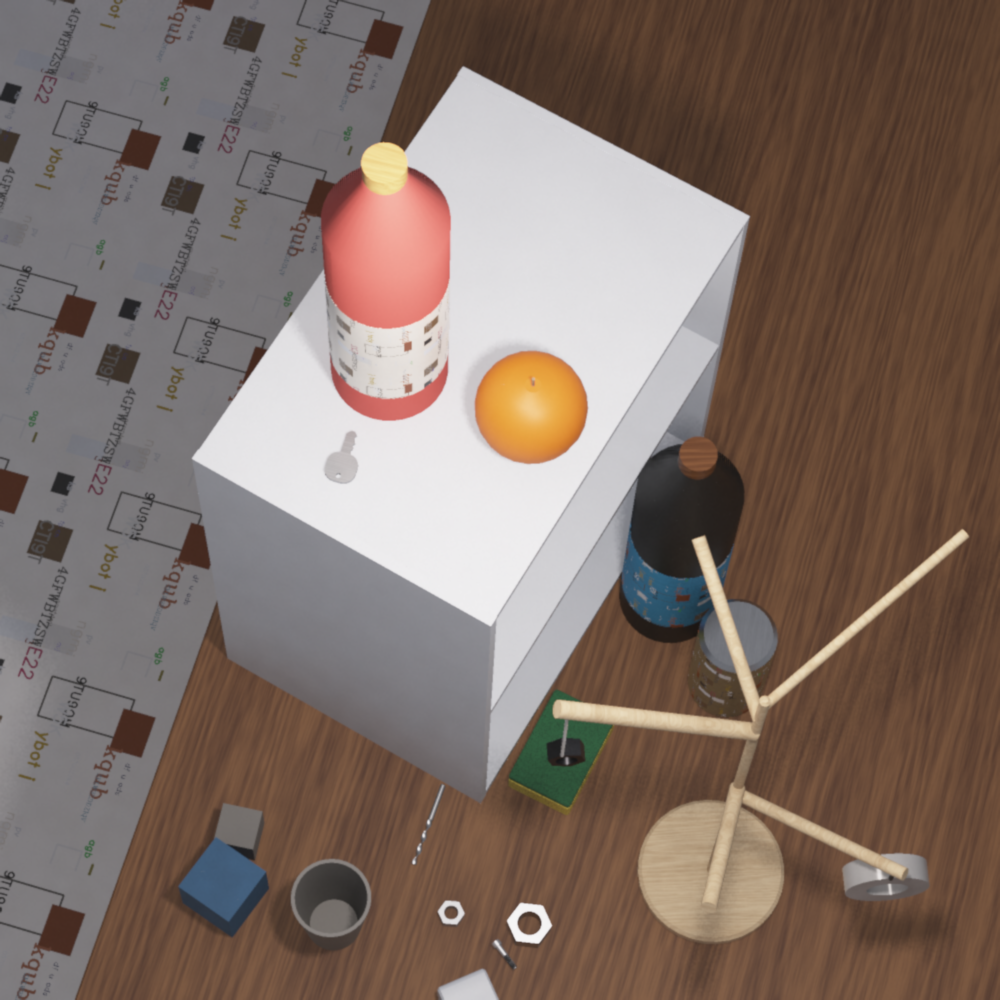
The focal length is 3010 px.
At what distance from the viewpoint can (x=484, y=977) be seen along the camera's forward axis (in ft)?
8.148

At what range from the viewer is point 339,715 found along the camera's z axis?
8.442ft

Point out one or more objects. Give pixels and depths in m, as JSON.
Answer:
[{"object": "sponge", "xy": [548, 778], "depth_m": 2.547}]

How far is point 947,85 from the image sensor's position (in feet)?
9.355

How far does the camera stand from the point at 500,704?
8.504 feet

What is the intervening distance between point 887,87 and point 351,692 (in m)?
0.817

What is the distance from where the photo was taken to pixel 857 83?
2850 mm

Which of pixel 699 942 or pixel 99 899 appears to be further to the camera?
pixel 99 899

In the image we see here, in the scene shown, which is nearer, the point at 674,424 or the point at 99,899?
the point at 674,424

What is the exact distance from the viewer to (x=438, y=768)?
100.24 inches

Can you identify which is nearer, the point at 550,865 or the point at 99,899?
the point at 550,865

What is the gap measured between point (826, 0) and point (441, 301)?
0.929m

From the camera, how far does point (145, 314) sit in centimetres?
356.3

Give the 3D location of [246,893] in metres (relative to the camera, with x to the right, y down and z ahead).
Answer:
(-0.209, 0.324, 2.477)

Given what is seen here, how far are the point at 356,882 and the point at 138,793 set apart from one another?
2.975ft

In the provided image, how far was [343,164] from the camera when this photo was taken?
364.7 centimetres

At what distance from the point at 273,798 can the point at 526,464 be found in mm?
493

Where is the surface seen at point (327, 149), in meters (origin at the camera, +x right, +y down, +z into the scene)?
(-0.210, -0.426, 3.655)
